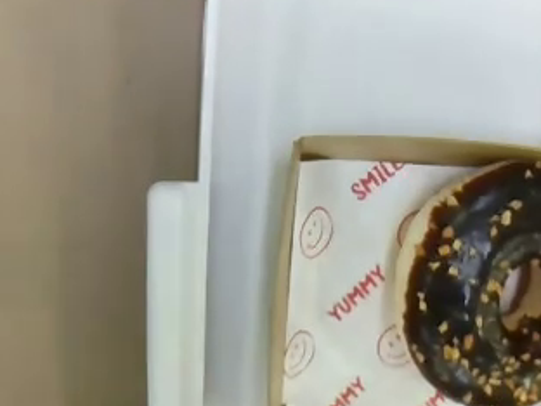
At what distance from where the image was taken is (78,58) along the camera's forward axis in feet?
0.67

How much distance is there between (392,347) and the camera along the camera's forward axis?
0.23 meters

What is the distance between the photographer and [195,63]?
21.2 cm

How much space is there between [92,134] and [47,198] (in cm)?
2.7

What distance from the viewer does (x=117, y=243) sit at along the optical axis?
21.6 centimetres

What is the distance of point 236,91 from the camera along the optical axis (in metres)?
0.20

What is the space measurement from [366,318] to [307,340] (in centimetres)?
2.4

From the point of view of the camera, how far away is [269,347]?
0.22 m

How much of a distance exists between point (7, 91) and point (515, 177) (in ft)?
0.58

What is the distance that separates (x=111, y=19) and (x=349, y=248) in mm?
116

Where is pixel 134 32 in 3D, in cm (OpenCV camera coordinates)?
(-4.6, -5.9, 20.6)

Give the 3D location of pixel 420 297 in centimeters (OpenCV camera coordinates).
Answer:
(5.0, 3.1, 20.4)

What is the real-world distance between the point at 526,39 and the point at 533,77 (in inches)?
0.60

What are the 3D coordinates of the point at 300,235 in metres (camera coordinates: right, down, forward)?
(0.010, 0.011, 0.216)

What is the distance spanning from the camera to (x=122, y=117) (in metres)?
0.21

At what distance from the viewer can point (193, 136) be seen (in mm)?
215

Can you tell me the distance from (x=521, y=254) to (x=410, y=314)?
44mm

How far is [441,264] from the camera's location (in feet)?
0.66
